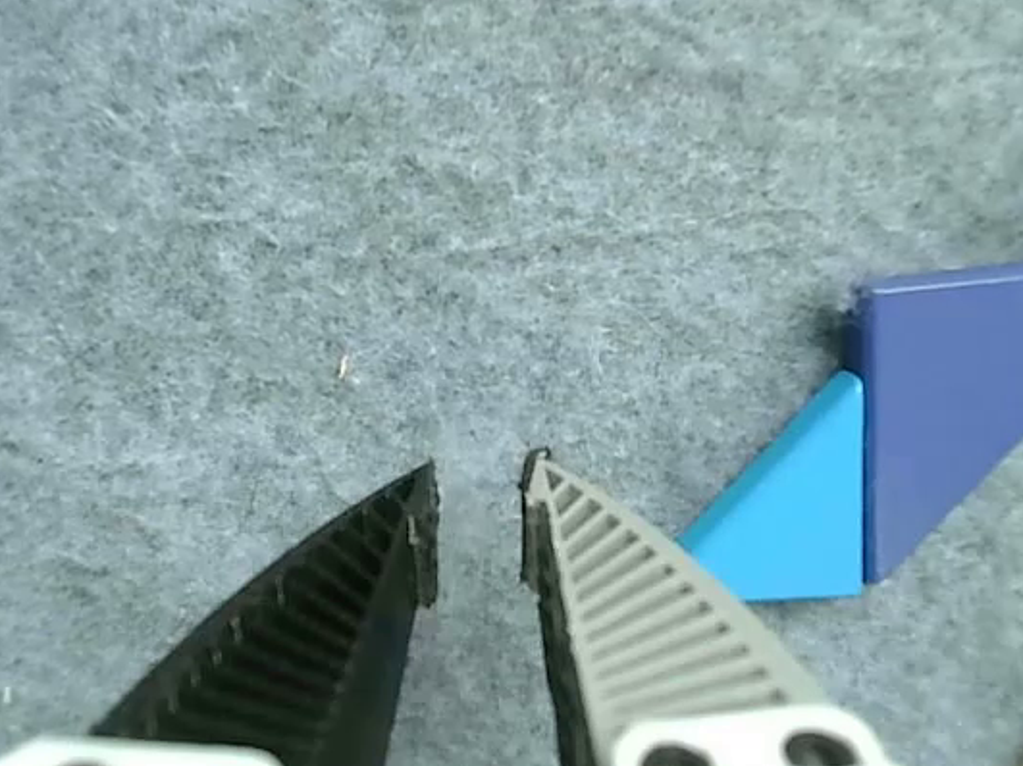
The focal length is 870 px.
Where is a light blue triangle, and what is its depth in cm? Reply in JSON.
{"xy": [781, 537], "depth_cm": 13.2}
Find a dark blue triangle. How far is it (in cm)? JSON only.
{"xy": [966, 355], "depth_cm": 12.6}
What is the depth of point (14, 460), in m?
0.142
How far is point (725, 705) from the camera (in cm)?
8.1
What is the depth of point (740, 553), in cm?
13.3
